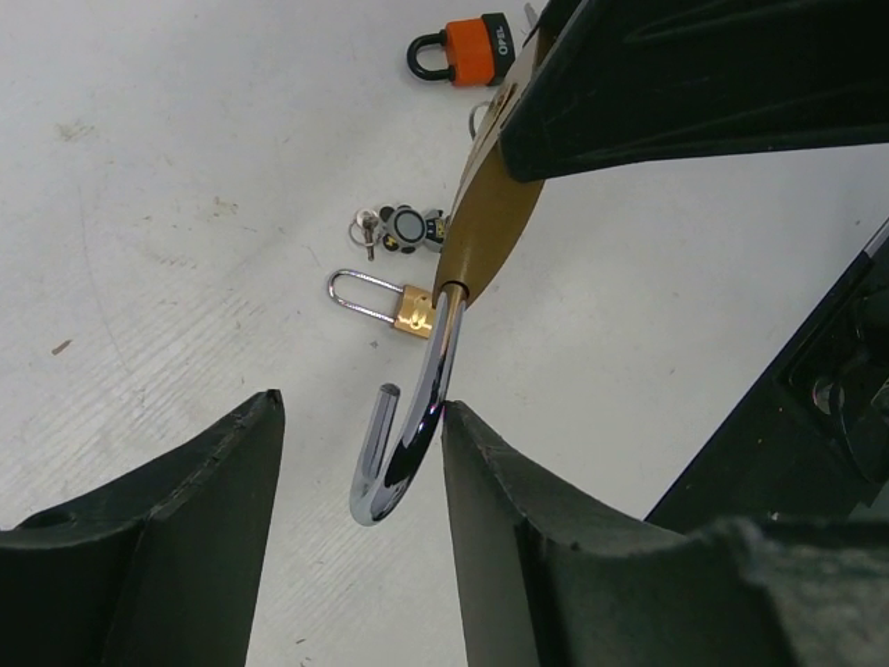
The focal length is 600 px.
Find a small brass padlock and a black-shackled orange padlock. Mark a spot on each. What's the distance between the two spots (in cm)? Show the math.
Small brass padlock: at (410, 320), depth: about 38.7 cm
Black-shackled orange padlock: at (475, 40), depth: about 40.4 cm
Gap in the image plane: about 19.5 cm
Depth gap = 40.4 - 38.7 = 1.7 cm
Distance = sqrt(gap in the image plane^2 + depth gap^2) = sqrt(19.5^2 + 1.7^2) = 19.6 cm
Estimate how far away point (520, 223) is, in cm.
15.2
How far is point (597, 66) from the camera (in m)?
0.115
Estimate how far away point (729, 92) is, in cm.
10.9
